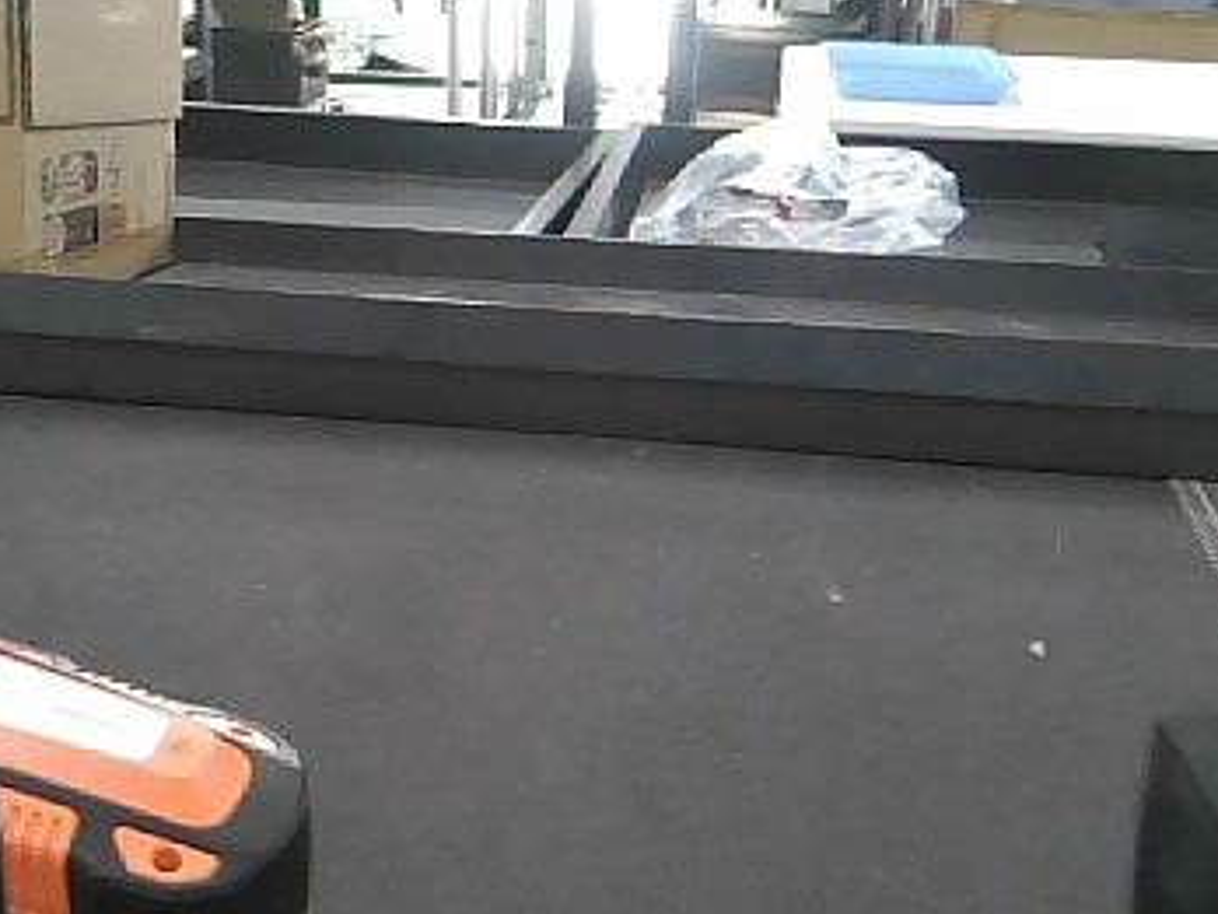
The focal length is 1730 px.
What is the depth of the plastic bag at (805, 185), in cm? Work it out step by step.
Physical size ≈ 28.1 cm
Edge pixels: (672, 179), (955, 193)
Size in pixels = √((955 - 672)² + (193 - 179)²) = 283 px
Distance from the camera = focal length · physical size / size in pixels = 1730 · 28.1 / 283 = 171.8 cm
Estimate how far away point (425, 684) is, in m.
0.737
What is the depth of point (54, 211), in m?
1.076
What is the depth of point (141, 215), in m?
1.203
